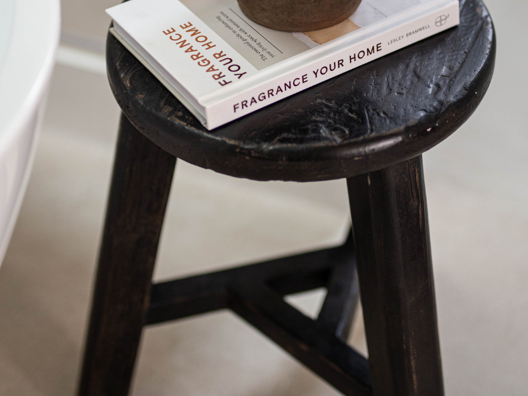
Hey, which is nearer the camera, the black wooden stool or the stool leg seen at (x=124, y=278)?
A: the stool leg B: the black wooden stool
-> B
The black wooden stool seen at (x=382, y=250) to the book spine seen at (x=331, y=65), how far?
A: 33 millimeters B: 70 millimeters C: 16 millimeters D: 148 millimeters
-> D
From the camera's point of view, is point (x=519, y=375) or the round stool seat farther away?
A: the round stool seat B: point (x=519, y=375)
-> B
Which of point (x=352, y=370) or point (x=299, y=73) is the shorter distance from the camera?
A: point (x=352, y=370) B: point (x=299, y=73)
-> B
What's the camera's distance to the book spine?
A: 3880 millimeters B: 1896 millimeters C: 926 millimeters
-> C
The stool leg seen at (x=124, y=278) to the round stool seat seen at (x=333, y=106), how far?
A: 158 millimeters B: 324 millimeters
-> B
